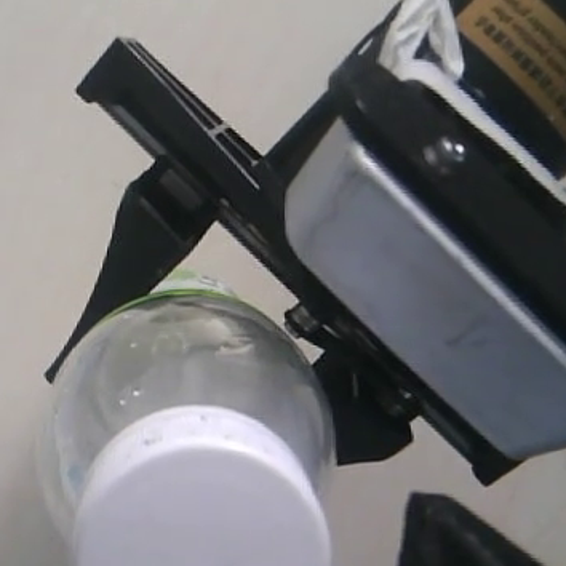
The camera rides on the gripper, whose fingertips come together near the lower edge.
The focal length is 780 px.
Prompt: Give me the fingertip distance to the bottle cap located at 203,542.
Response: 15 millimetres, roughly.

